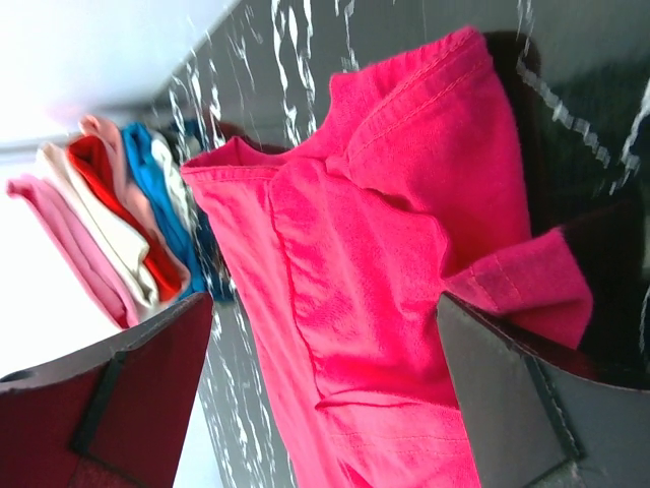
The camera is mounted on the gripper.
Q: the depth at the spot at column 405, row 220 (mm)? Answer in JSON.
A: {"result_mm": 129}
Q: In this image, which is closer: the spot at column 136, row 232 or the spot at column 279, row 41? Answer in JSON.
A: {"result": "spot at column 279, row 41"}
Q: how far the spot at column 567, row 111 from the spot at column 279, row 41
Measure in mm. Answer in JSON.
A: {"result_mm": 152}
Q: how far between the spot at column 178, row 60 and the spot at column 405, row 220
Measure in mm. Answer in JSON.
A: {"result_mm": 287}
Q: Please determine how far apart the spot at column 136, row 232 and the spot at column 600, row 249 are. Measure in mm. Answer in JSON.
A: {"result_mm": 407}
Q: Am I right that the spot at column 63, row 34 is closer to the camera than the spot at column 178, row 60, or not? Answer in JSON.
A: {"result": true}
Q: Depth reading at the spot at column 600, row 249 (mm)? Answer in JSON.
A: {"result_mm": 102}
